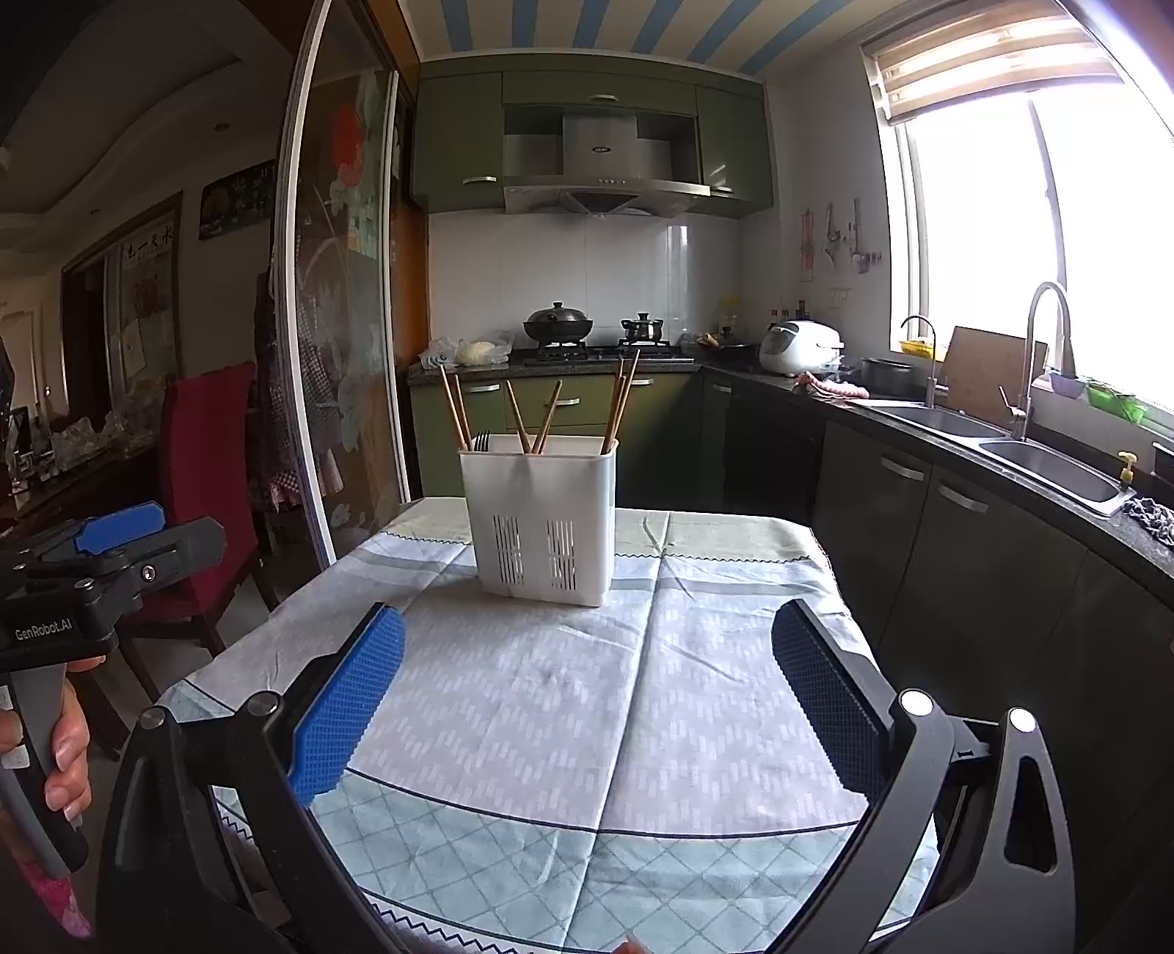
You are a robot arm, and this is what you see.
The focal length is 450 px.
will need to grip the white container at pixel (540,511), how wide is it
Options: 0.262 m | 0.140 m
0.140 m

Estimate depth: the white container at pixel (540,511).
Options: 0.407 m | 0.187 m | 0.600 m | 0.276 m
0.407 m

